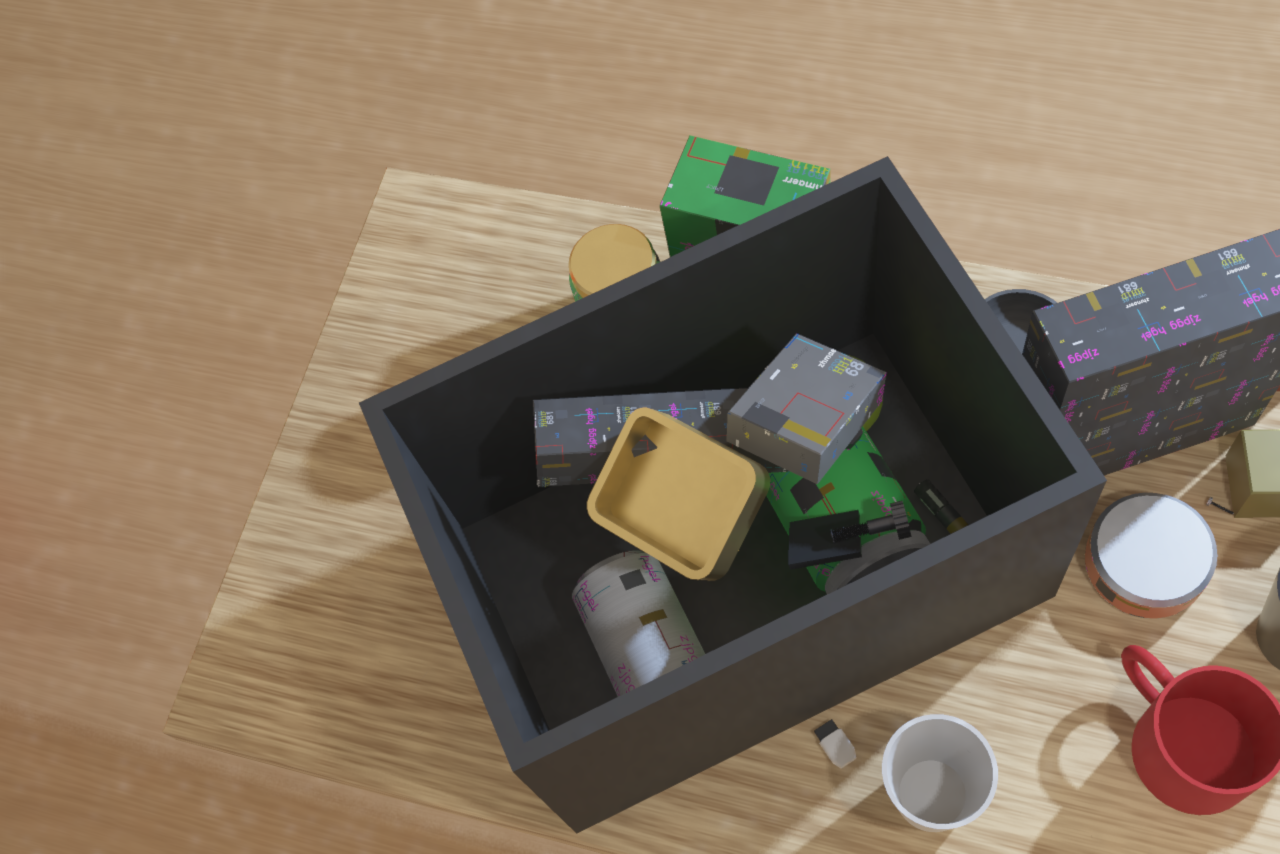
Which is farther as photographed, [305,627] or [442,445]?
[305,627]

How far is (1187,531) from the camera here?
3.301 ft

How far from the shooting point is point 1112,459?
1.04 meters

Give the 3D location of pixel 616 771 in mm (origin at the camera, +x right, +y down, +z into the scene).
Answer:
(-15, 217, 909)

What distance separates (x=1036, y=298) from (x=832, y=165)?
999mm

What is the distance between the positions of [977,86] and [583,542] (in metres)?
1.28

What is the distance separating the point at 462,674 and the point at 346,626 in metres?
0.10

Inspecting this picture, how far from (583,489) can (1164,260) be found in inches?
45.34

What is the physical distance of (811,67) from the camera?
2.15m

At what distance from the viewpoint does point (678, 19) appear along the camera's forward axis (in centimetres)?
221.4

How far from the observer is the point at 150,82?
90.30 inches

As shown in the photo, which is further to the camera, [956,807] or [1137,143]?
[1137,143]

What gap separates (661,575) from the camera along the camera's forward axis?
1.02 meters

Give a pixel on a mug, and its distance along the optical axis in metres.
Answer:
(1203,734), 0.978 metres

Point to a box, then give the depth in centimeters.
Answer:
(805, 408), 90.0 centimeters

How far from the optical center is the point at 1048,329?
2.964 ft

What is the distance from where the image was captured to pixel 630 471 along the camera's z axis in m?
0.94

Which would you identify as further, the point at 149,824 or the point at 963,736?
the point at 149,824

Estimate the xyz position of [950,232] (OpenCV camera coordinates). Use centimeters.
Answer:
(43.1, -27.0, 200.0)
